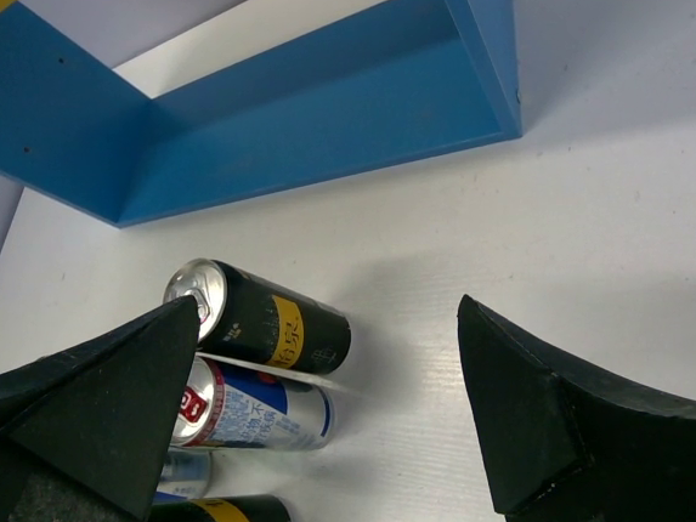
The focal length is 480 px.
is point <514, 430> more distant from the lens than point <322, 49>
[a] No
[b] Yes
a
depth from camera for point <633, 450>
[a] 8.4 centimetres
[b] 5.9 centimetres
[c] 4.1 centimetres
b
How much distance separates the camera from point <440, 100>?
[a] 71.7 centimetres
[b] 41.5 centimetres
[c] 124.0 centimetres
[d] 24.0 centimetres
b
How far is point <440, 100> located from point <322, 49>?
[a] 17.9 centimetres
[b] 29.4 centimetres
a
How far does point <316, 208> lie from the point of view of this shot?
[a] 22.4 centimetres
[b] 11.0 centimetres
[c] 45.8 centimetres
c
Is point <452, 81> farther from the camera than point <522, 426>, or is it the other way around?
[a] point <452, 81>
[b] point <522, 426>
a
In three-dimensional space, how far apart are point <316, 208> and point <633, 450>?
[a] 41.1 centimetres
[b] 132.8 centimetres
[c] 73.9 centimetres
a
